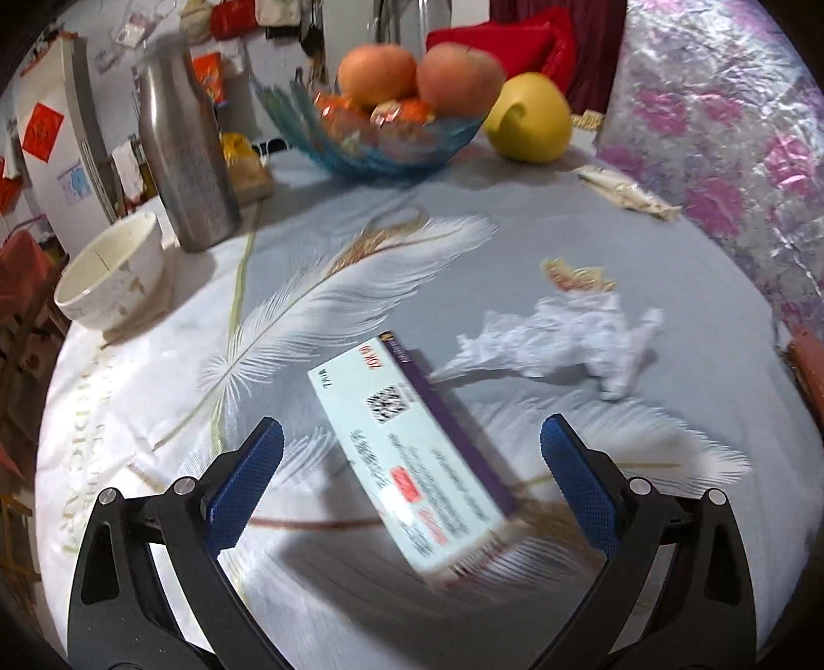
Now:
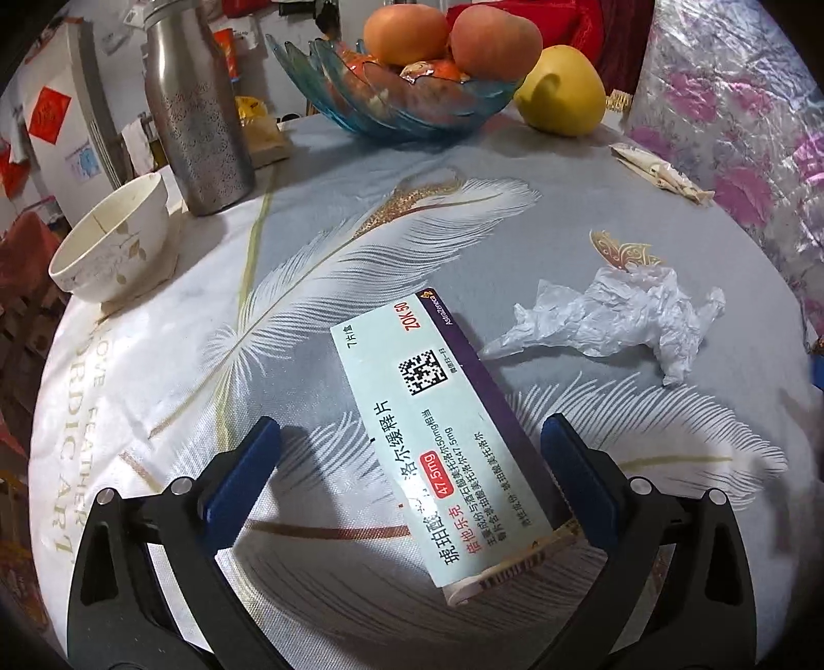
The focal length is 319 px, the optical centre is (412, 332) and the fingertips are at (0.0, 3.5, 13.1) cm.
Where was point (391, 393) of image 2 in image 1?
[363, 423]
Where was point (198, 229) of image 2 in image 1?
[190, 264]
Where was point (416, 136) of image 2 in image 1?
[388, 173]
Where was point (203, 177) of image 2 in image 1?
[193, 216]
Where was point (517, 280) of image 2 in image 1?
[470, 310]
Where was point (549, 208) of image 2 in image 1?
[507, 239]
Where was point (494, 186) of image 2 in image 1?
[455, 222]
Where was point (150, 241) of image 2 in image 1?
[148, 278]
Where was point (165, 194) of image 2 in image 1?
[160, 231]
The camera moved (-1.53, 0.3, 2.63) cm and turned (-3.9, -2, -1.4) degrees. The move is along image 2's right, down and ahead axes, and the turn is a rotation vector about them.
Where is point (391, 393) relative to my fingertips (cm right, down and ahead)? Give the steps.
Same point in image 1: (363, 423)
Lens distortion: too large to triangulate
Depth by eye ≈ 10.6 cm
Right of the camera = (x - centre x) * depth / focal length = (391 - 412) * 10.6 / 319 = -0.7 cm
Down from the camera = (y - centre y) * depth / focal length = (393 - 332) * 10.6 / 319 = 2.0 cm
From the fingertips = (right, down, depth) - fingertips = (-0.7, 2.0, 10.6) - (0.0, 3.5, 13.1) = (-0.7, -1.5, -2.5) cm
Between the fingers? no
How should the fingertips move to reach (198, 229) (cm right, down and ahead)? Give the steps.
Same point in image 1: (190, 264)
Lens distortion: too large to triangulate
Depth by eye ≈ 21.0 cm
Right of the camera ≈ -17.7 cm
Down from the camera ≈ -8.5 cm
From the fingertips = (right, down, depth) - fingertips = (-17.7, -8.5, 21.0) - (0.0, 3.5, 13.1) = (-17.7, -12.0, 7.9) cm
Between the fingers? no
